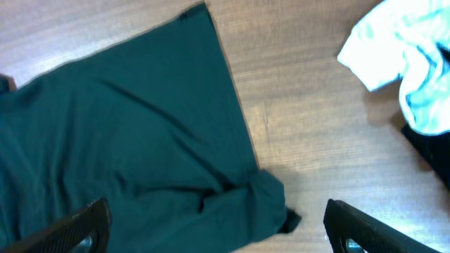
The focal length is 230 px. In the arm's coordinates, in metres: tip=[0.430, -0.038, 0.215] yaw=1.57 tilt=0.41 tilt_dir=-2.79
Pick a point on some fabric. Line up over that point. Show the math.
Fabric: at (124, 130)
Going straight down, the gripper lands at: (247, 144)
Error right in the image ≈ -0.188 m
Error up in the image ≈ 0.016 m
Image right, in the arm's axes = (cos(yaw), sin(yaw)) = (cos(1.57), sin(1.57)) = (0.001, 1.000)
Image up, in the arm's axes = (-sin(yaw), cos(yaw)) = (-1.000, 0.001)
Move = error right · image right + error up · image up = -0.188 · (0.001, 1.000) + 0.016 · (-1.000, 0.001) = (-0.016, -0.188) m
New position = tip + move = (0.430, -0.038) + (-0.016, -0.188) = (0.414, -0.226) m
Length of the move = √((-0.016)² + (-0.188)²) = 0.189 m
Lined up before the move (within 0.02 m)? 0.189 ≥ 0.02, so no
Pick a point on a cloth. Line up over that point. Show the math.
Cloth: at (397, 42)
Going straight down, the gripper lands at: (247, 144)
Error right in the image ≈ 0.160 m
Error up in the image ≈ 0.119 m
Image right, in the arm's axes = (cos(yaw), sin(yaw)) = (cos(1.57), sin(1.57)) = (0.001, 1.000)
Image up, in the arm's axes = (-sin(yaw), cos(yaw)) = (-1.000, 0.001)
Move = error right · image right + error up · image up = 0.160 · (0.001, 1.000) + 0.119 · (-1.000, 0.001) = (-0.119, 0.160) m
New position = tip + move = (0.430, -0.038) + (-0.119, 0.160) = (0.311, 0.122) m
Length of the move = √((-0.119)² + 0.160²) = 0.199 m
Lined up before the move (within 0.02 m)? 0.199 ≥ 0.02, so no
